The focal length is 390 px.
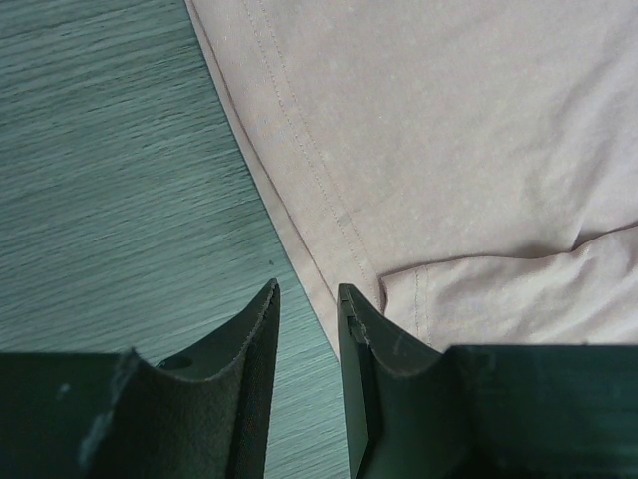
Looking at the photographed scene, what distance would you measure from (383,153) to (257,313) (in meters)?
0.12

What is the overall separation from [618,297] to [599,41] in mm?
148

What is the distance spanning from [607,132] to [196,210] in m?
0.22

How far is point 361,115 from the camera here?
184 millimetres

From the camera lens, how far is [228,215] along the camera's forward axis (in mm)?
186

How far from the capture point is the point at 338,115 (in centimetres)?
18.2

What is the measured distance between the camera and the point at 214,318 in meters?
0.20

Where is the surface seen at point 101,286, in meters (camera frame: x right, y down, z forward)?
(-0.103, 0.021, 0.182)

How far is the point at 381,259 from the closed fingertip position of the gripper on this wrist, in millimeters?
70

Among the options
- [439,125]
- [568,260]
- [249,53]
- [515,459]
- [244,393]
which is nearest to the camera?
[515,459]

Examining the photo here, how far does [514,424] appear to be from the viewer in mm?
31

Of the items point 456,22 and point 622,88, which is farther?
point 622,88

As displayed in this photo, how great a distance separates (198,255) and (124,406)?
0.16 m

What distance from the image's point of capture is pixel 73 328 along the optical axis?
0.18 meters

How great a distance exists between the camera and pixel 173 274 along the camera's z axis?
188mm

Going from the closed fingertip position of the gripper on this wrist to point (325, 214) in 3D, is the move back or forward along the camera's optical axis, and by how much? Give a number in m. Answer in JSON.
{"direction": "forward", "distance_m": 0.045}

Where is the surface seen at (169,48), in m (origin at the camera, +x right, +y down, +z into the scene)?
(-0.062, -0.080, 0.160)

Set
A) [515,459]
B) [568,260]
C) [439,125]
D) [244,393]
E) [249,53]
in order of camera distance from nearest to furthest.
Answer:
[515,459] < [244,393] < [249,53] < [439,125] < [568,260]

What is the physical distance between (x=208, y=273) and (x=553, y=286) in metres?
0.19

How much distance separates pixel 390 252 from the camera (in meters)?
0.21

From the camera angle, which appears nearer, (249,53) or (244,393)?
(244,393)

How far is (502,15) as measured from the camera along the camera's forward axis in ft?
0.60

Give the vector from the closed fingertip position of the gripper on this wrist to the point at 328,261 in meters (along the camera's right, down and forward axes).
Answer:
(0.008, -0.008, 0.053)

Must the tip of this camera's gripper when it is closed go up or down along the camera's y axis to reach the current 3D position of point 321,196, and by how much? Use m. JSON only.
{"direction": "up", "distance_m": 0.040}

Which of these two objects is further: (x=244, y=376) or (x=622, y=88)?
(x=622, y=88)

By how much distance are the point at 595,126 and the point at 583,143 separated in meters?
0.01

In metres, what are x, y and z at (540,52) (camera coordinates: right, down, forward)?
(0.110, -0.094, 0.193)
